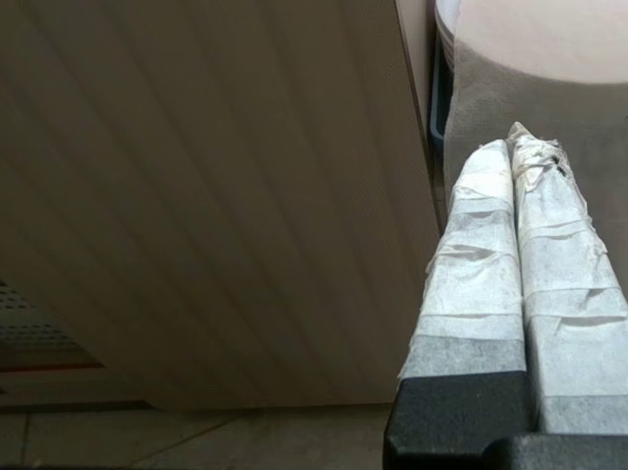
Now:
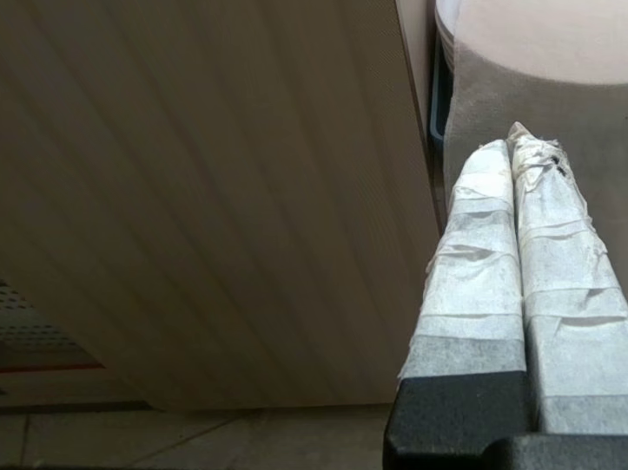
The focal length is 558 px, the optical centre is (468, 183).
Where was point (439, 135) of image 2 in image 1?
[439, 135]
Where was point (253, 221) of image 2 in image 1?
[252, 221]
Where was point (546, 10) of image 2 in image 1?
[547, 9]
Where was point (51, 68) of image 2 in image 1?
[50, 68]
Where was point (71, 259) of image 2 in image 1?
[71, 259]
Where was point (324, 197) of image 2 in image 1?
[324, 196]
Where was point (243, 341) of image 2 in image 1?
[243, 340]
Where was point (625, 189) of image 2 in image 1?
[626, 188]
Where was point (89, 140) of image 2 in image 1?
[89, 140]
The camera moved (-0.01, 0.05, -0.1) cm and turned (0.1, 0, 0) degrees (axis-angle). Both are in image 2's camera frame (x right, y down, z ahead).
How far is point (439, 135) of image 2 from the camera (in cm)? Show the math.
In image 1: (439, 135)
Lens distortion: small
Without the rotation = (439, 135) rotated by (-0.1, 0, 0) degrees = (439, 136)
Disparity in y = 136 - 135 = 1 px, too small to triangulate
Depth by eye ≈ 41.8 cm
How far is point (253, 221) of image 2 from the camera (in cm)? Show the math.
In image 1: (252, 221)
Lens distortion: small
Without the rotation = (252, 221) rotated by (-0.1, 0, 0) degrees = (252, 222)
Disparity in x = 252 - 253 = -1 px, too small to triangulate
Depth by eye ≈ 45.3 cm
